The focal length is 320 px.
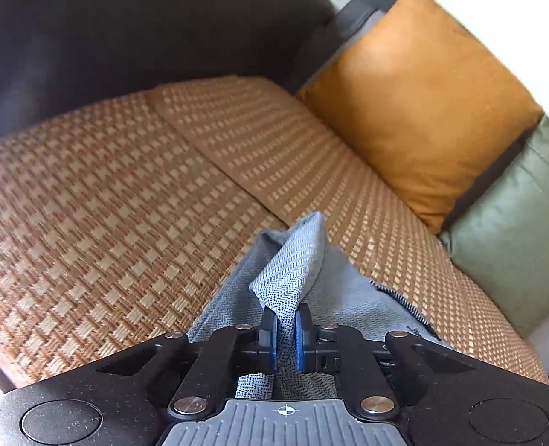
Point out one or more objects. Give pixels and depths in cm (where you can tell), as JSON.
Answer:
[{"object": "dark sofa", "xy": [100, 23]}, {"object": "woven tan seat mat", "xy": [100, 211], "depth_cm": 20.8}]

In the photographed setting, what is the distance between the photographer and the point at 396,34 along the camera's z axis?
1.642 ft

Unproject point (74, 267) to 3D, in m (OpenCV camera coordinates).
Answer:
(-0.127, 0.027, 0.172)

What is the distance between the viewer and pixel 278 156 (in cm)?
39.5

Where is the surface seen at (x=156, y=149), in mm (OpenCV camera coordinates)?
(-111, -69, 279)

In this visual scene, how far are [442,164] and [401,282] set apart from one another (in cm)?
31.5

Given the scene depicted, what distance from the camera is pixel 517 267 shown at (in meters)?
0.56

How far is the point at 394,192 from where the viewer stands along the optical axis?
622 mm

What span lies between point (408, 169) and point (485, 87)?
24.2cm

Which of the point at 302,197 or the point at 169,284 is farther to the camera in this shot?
the point at 302,197

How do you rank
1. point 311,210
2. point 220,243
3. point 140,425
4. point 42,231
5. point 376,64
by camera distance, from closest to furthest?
point 140,425, point 42,231, point 220,243, point 311,210, point 376,64

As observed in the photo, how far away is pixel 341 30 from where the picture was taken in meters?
0.64

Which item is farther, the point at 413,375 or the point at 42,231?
the point at 42,231

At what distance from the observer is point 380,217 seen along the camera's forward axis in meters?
0.47

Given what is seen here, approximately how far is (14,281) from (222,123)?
0.952ft

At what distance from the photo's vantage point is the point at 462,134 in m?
0.53

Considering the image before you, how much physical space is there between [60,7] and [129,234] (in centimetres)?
19.7

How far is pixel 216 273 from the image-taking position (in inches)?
9.16
